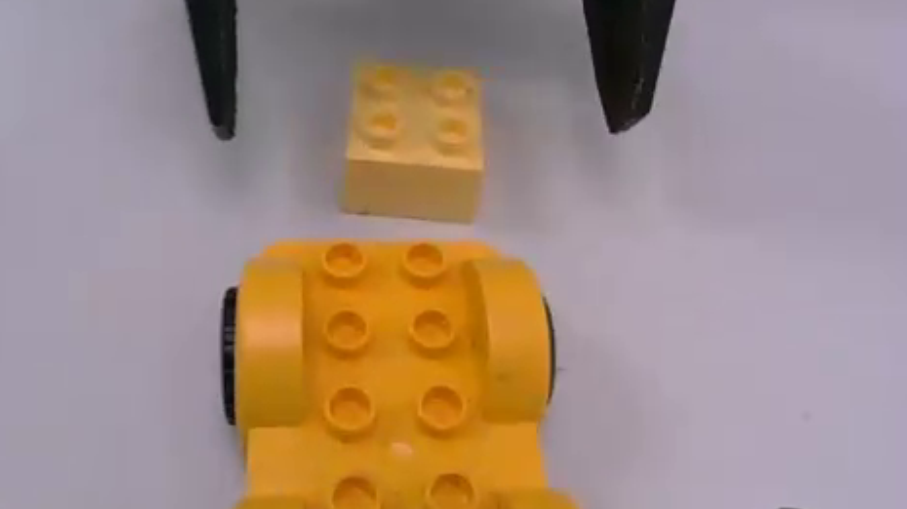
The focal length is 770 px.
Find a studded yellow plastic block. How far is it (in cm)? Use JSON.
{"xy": [416, 137], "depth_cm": 18.1}
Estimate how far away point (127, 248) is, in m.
0.180
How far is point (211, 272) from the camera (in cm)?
17.8
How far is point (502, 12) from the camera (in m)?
0.247
